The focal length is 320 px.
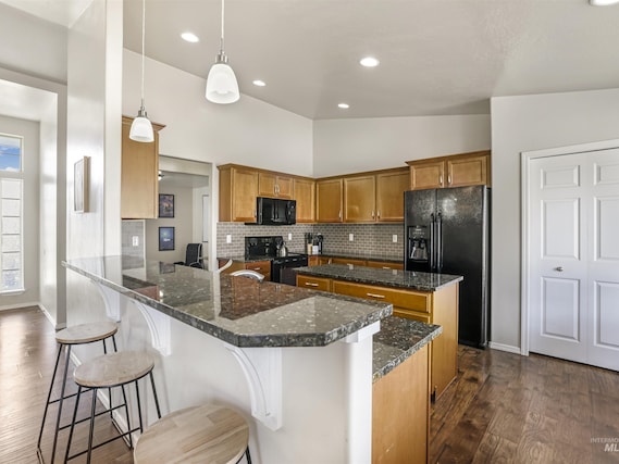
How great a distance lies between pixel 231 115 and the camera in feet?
15.4

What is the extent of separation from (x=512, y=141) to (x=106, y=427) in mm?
4531

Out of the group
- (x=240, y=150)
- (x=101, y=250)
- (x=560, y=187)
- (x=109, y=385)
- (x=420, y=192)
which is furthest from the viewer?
(x=240, y=150)

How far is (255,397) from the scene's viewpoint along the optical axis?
3.32 feet

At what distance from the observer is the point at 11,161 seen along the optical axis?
5.21 meters

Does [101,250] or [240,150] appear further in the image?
[240,150]

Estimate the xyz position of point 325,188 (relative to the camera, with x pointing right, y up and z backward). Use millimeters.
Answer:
(273, 754, -5590)

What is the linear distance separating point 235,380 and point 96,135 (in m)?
2.46

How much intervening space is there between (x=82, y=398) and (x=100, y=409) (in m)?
0.27

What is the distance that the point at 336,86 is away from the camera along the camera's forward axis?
403cm

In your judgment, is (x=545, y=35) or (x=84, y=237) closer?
(x=545, y=35)

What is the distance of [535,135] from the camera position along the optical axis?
3463 millimetres

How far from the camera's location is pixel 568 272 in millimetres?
3363

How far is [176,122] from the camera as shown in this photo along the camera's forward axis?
4060mm

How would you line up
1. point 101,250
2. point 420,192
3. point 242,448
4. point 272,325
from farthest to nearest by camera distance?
point 420,192 > point 101,250 > point 242,448 > point 272,325

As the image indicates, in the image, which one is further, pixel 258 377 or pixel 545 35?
pixel 545 35

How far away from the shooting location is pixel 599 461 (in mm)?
1940

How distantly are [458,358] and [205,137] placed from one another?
4.10m

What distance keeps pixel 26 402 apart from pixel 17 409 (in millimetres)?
95

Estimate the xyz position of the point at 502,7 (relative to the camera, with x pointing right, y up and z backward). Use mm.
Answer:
(1245, 1461, -2146)

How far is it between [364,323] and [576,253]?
3.51m

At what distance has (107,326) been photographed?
6.65 ft

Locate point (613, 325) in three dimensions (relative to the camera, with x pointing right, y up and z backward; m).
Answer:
(2.84, -0.88, -3.15)
